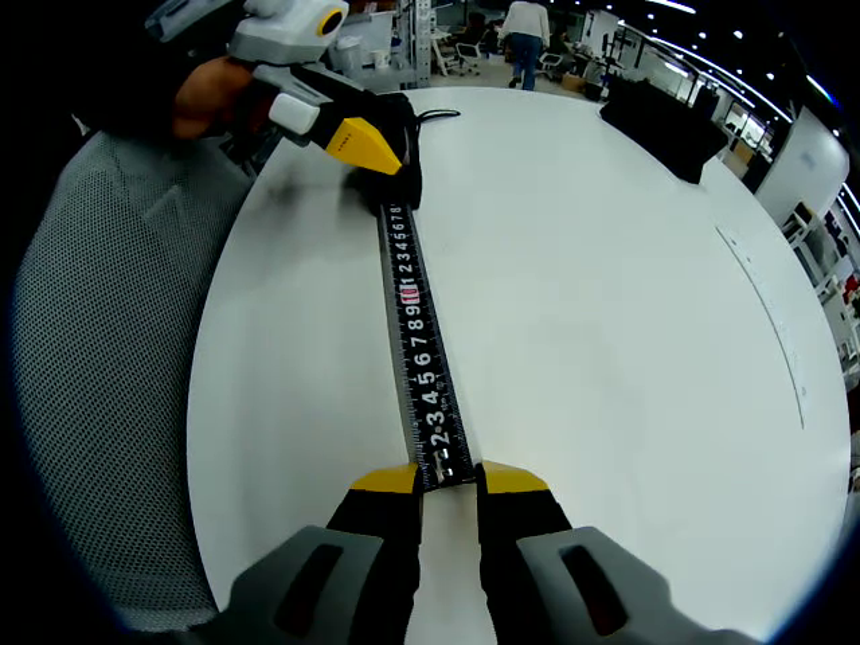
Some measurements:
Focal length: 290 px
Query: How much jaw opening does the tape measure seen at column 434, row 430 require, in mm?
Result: 26 mm.
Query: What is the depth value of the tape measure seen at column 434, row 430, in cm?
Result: 12.1 cm.
